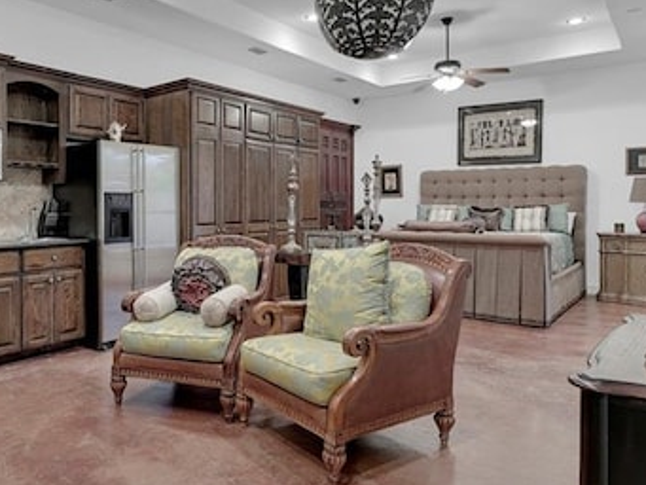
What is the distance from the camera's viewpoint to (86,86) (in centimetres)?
476

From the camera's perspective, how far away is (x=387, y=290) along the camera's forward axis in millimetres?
3117

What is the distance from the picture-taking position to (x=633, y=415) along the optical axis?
135 centimetres

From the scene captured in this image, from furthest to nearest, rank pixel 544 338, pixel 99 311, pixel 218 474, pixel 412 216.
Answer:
pixel 412 216, pixel 544 338, pixel 99 311, pixel 218 474

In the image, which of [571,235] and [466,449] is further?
[571,235]

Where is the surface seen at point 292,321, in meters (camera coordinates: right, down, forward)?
(-0.19, 0.43, 3.37)

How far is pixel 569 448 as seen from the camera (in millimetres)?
3178

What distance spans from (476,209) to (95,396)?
5820 millimetres

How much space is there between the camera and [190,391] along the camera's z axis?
3.73 meters

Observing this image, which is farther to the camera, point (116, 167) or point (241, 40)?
point (241, 40)

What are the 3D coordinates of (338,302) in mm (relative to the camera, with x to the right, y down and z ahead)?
(59, 296, 3099)

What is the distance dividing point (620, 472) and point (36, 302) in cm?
394

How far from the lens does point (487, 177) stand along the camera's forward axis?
323 inches

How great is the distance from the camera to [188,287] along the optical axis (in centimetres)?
365

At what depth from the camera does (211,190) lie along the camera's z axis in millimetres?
5420

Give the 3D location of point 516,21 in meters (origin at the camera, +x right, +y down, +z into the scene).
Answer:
(2.07, -2.43, 6.57)

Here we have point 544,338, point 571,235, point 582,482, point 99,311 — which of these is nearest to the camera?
point 582,482

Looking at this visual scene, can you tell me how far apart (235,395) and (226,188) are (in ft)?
9.09

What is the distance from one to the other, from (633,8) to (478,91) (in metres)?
3.09

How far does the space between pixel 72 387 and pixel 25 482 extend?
49.6 inches

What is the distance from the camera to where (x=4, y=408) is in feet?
10.7

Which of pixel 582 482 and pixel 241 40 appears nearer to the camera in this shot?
pixel 582 482

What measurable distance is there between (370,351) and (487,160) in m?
6.24
